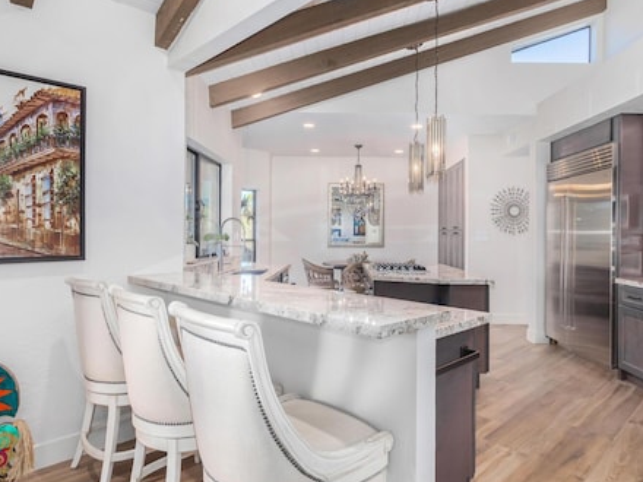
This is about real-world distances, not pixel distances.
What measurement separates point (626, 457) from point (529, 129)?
374 cm

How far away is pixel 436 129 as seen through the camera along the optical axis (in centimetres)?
330

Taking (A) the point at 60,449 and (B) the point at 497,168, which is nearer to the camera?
(A) the point at 60,449

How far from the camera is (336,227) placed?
833cm

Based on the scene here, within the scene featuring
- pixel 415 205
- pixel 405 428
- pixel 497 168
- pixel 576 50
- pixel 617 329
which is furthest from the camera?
pixel 415 205

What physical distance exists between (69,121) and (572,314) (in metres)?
4.67

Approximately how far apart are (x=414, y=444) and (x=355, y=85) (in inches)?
152

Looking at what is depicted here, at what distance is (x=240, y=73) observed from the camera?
13.6 feet

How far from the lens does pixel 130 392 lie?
182 cm

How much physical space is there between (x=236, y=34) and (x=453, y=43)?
9.92ft

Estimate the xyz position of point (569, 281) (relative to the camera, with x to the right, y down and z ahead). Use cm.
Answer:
(260, 42, 458)

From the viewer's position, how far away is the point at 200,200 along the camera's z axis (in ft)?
16.5

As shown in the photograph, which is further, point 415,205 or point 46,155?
point 415,205

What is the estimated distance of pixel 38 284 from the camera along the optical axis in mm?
2505

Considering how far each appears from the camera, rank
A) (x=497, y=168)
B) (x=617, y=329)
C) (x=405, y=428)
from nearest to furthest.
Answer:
(x=405, y=428) → (x=617, y=329) → (x=497, y=168)

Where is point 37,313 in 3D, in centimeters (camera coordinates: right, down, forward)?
(-152, 38, 251)

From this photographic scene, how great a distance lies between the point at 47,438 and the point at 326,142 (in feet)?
16.6

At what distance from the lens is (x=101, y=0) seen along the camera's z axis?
2.58 m

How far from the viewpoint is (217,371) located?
123 centimetres

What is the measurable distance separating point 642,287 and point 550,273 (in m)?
1.43

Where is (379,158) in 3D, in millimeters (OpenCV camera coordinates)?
(1085, -1540, 8233)

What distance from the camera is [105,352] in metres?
2.16

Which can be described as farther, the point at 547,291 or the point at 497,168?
the point at 497,168
